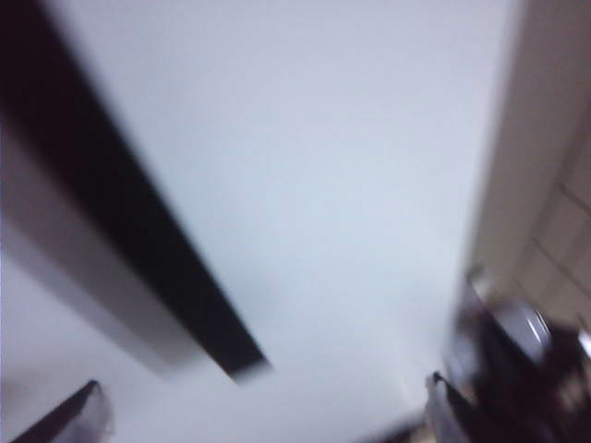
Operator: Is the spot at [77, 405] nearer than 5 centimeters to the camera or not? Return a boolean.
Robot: false
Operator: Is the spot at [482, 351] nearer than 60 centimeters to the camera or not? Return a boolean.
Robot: true
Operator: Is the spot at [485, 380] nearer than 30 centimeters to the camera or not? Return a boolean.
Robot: false
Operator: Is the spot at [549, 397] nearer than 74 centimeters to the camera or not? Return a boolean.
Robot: true
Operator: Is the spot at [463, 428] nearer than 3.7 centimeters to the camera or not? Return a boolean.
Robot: false
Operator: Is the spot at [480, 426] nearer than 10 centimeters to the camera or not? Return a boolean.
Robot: true
